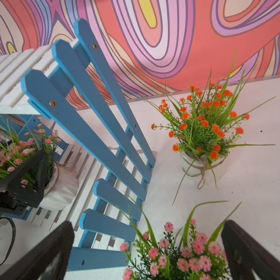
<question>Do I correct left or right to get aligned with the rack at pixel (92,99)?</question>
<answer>left</answer>
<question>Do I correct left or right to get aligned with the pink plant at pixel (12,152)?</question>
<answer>left</answer>
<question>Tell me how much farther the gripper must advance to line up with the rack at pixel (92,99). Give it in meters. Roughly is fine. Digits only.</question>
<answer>0.12</answer>
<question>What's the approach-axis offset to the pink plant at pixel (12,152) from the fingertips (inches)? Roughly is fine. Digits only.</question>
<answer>6</answer>
